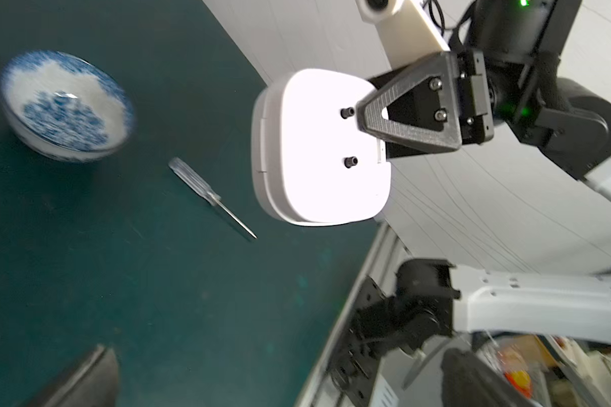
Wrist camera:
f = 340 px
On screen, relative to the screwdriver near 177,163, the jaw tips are lower.
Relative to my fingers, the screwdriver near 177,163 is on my left.
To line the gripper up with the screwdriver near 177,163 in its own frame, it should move 5.0 in left and 3.6 in down.
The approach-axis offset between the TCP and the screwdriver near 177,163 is 12.9 in.
